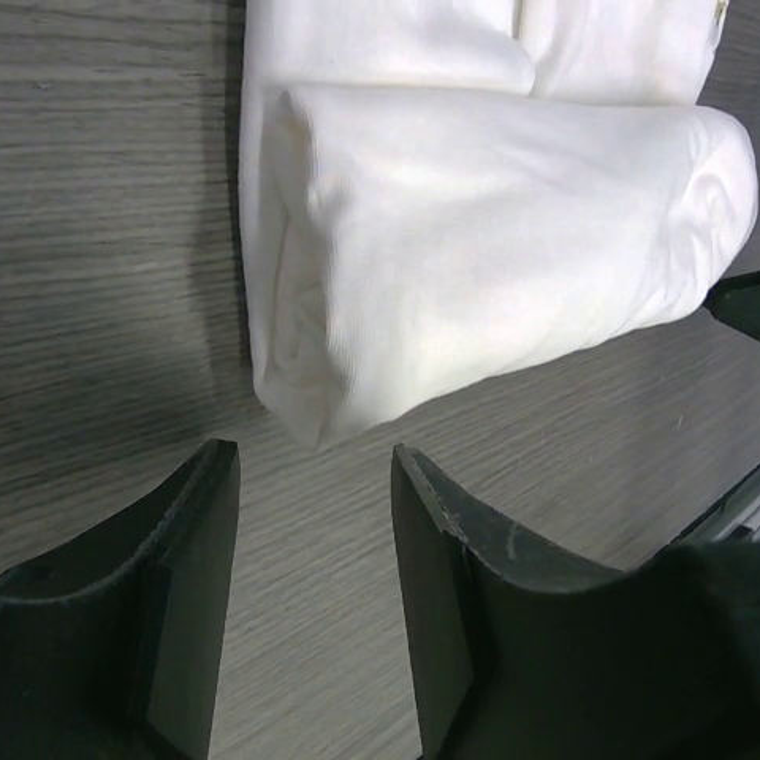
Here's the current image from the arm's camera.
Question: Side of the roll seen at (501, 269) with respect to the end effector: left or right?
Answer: right

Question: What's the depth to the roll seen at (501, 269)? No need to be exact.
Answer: about 15 cm

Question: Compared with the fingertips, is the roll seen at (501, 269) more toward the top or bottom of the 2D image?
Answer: top

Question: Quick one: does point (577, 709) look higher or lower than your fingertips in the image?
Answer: lower

